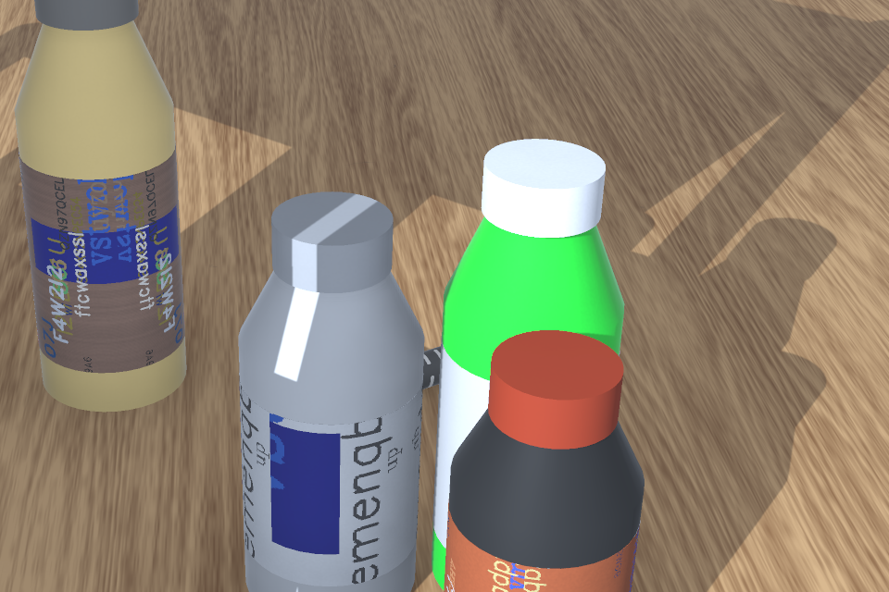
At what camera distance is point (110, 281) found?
473mm

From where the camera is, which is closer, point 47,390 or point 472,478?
point 472,478

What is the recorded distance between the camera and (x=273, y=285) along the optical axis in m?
0.379

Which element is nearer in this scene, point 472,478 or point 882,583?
point 472,478

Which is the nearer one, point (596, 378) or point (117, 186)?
point (596, 378)

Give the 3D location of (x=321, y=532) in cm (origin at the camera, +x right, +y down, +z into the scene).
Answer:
(-3.2, 6.1, 39.3)

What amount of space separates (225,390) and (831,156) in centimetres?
33.1

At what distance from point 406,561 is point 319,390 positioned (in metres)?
0.068

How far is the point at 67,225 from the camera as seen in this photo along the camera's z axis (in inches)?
18.24

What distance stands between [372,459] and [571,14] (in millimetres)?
527

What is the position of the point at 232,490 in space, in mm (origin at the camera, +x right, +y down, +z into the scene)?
(-64, 59, 462)

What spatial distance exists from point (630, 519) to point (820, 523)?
0.436ft

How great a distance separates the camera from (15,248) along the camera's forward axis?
592 mm

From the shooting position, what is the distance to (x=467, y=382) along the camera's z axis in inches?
15.23

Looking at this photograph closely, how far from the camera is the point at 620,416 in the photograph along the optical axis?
1.660 feet

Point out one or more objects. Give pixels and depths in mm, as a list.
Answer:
- bottle [331, 406]: 374 mm

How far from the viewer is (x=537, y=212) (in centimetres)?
36.5

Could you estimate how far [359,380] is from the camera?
0.373m
